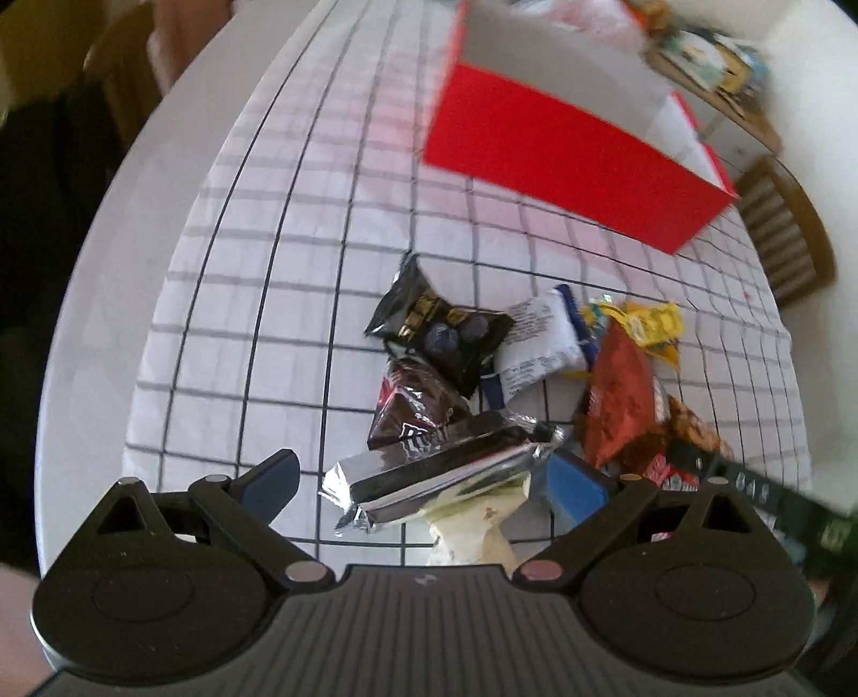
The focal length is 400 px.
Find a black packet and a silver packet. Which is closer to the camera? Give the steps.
Black packet: pixel (454, 340), depth ≈ 22.1 cm
Silver packet: pixel (394, 482), depth ≈ 17.9 cm
Compare the depths: 17.9 < 22.1
Answer: silver packet
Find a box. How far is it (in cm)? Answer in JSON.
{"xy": [543, 112], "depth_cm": 23.2}
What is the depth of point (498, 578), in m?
0.058
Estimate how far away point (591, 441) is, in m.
0.202
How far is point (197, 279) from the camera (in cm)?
22.5
